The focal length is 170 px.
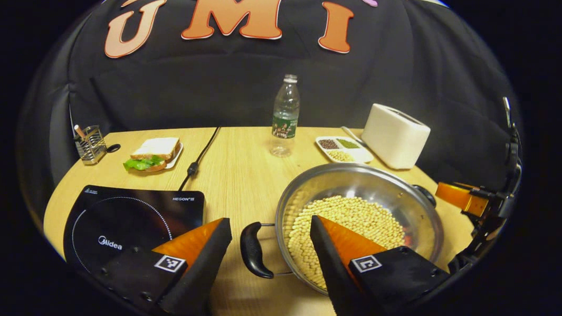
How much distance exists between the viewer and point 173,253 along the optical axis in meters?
0.075

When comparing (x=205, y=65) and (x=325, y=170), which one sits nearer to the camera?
(x=325, y=170)

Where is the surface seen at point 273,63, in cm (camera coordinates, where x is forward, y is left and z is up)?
(52.1, 2.0, 38.8)

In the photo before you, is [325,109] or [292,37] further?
[325,109]

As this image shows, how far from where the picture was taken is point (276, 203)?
29.9 centimetres

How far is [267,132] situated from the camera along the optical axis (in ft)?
1.886

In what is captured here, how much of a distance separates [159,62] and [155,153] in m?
0.446

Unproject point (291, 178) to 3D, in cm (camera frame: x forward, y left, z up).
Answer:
(36.7, -2.2, -5.1)

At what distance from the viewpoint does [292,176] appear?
37.1cm

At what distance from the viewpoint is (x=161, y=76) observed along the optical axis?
0.453 meters

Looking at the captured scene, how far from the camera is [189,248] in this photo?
8.6 centimetres

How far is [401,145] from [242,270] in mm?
506

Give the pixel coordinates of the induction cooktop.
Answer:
[134, 221]

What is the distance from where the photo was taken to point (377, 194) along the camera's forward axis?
296 mm

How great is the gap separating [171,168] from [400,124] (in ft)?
2.050

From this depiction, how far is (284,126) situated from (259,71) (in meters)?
0.308

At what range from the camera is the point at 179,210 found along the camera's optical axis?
193 mm
